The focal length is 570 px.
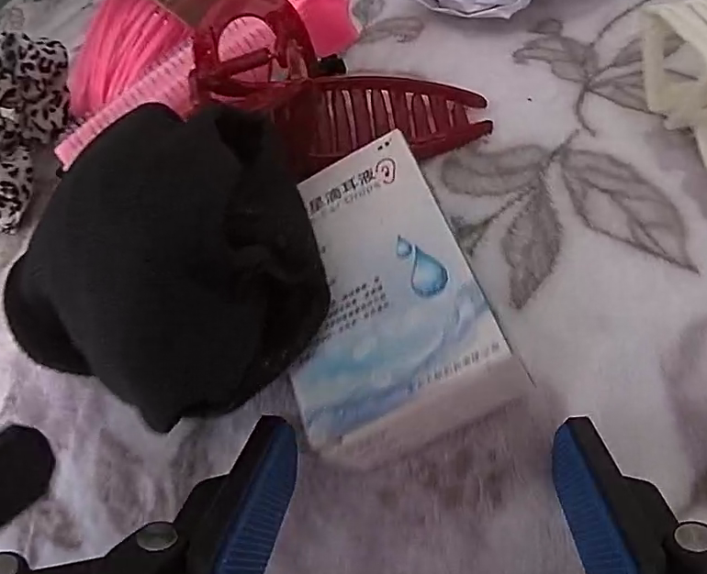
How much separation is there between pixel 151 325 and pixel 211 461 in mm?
53

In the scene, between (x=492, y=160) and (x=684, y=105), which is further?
(x=492, y=160)

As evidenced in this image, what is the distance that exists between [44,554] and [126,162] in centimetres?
13.1

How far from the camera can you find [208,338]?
0.115m

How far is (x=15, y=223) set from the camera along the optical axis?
0.668ft

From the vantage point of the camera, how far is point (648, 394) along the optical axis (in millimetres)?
124

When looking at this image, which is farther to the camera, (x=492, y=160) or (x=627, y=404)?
(x=492, y=160)

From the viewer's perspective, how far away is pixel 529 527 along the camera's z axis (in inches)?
4.65

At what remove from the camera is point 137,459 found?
6.14 inches

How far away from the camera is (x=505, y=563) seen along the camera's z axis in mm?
116

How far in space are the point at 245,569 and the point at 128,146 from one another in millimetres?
90

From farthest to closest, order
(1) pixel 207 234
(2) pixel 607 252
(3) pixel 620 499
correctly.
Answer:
(2) pixel 607 252, (1) pixel 207 234, (3) pixel 620 499

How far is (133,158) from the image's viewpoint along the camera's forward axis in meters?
0.114

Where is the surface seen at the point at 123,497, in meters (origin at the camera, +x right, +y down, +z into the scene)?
(-0.071, 0.063, 0.152)

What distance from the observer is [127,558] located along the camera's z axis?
0.072 m

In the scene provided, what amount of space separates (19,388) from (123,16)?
145 millimetres

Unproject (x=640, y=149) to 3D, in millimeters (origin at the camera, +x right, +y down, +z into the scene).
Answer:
(89, -43, 156)

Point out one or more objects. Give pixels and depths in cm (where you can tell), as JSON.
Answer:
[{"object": "box", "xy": [399, 292]}, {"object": "leopard scrunchie", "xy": [5, 109], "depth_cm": 18.7}]
